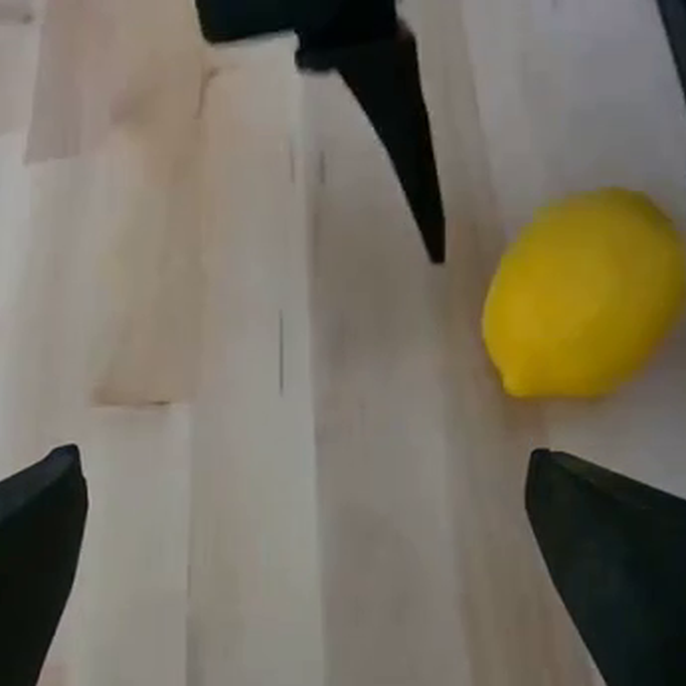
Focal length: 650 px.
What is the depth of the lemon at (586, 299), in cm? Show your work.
True size ≈ 5.8 cm
Edge pixels: (586, 193), (586, 396)
Size in the image = 396 - 193 = 203 px
Distance = focal length · true size / size in the image = 650 · 5.8 / 203 = 18.6 cm
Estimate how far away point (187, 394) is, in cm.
24.4
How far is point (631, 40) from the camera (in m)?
0.25
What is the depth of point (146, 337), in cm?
25.7
